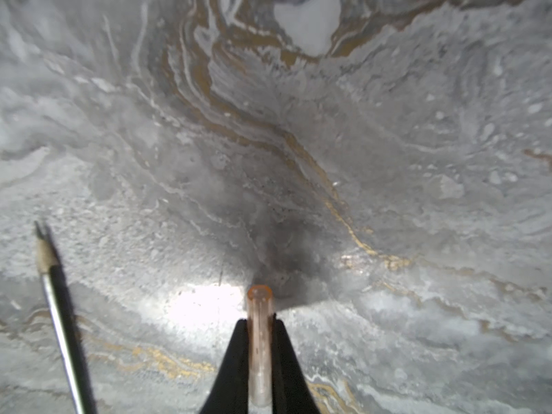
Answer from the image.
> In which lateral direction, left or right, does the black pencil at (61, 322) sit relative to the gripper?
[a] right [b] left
b
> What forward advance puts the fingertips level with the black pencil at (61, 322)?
11 mm
